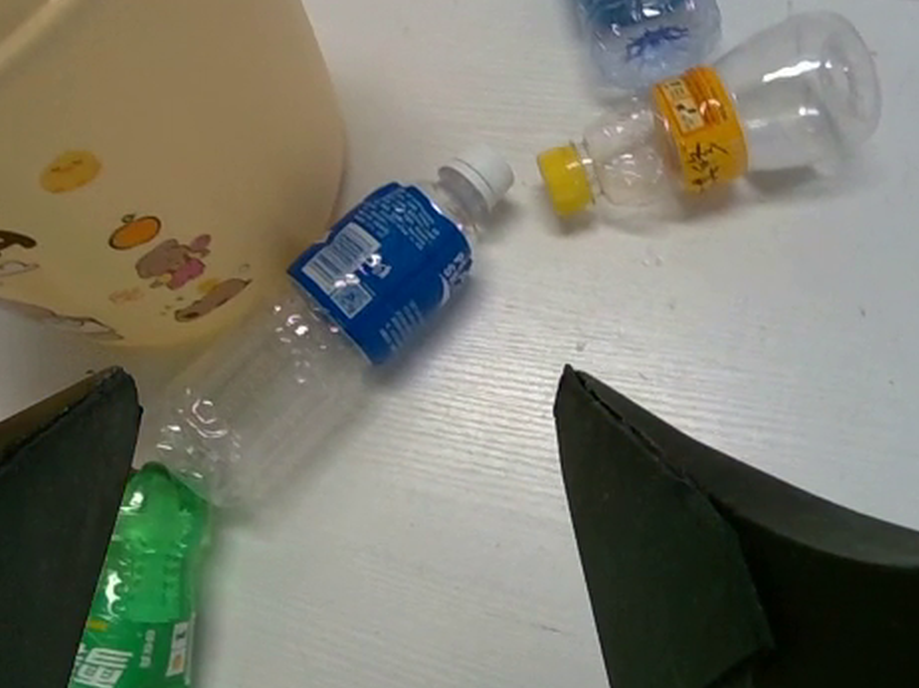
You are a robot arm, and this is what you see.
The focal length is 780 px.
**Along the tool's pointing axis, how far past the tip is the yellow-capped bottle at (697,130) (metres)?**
0.19 m

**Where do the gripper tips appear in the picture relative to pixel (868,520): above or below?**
above

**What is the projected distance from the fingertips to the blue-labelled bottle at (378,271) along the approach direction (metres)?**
0.14 m

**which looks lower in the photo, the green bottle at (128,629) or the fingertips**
the green bottle at (128,629)

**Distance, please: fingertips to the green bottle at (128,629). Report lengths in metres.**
0.24 m

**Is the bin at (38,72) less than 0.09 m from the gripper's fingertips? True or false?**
false

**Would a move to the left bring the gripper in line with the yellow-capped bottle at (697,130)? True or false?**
false

